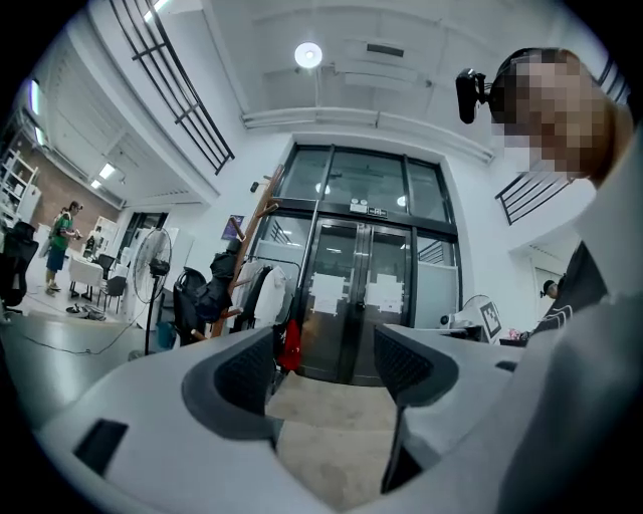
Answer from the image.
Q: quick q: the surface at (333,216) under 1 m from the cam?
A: no
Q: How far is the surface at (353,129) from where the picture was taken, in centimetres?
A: It's about 272 cm away.
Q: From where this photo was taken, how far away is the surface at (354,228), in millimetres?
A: Depth: 2352 mm.
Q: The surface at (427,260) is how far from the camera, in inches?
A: I'd say 88 in.
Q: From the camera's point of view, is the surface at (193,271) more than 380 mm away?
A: yes
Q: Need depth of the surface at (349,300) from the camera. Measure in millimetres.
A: I'd estimate 2041 mm.
